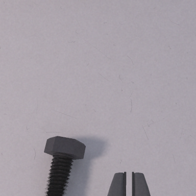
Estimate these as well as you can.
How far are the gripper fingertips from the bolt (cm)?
13

